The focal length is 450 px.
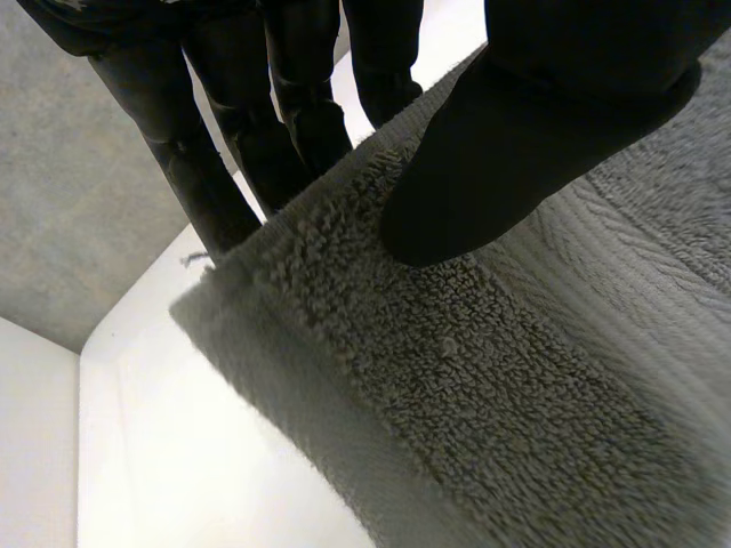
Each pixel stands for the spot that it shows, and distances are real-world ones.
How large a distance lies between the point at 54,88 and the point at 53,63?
1.10 inches

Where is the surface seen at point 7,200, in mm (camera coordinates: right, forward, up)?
(-443, 548, 96)

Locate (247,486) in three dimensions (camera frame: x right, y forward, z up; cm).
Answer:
(-8.7, 32.6, -15.3)

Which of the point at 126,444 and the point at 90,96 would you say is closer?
the point at 126,444

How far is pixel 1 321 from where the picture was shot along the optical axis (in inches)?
22.40

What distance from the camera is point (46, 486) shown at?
1.308 feet

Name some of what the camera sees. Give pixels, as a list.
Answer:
- towel (481, 388)

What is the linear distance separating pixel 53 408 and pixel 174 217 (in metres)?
0.289

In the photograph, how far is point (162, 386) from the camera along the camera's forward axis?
466mm

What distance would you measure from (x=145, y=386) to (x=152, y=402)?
0.035 meters

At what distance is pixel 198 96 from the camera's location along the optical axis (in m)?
0.613

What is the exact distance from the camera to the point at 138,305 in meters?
0.601

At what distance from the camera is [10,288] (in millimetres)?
580

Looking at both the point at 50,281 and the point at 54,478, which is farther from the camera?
the point at 50,281

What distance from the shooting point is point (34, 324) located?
1.990ft

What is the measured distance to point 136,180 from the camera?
61.1 centimetres

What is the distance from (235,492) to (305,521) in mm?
71
